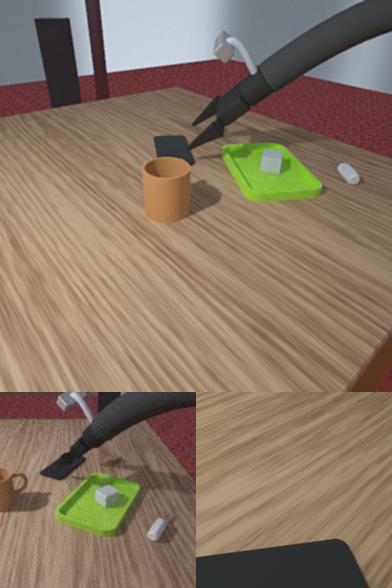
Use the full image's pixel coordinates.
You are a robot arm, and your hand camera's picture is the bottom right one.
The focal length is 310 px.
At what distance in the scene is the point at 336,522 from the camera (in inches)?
11.83

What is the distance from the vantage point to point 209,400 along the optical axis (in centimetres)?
36.8

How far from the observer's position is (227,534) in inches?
10.05

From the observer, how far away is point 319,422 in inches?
15.88

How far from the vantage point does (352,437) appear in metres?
0.403

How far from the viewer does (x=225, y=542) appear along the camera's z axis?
250mm

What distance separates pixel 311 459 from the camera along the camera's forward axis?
35.0 centimetres
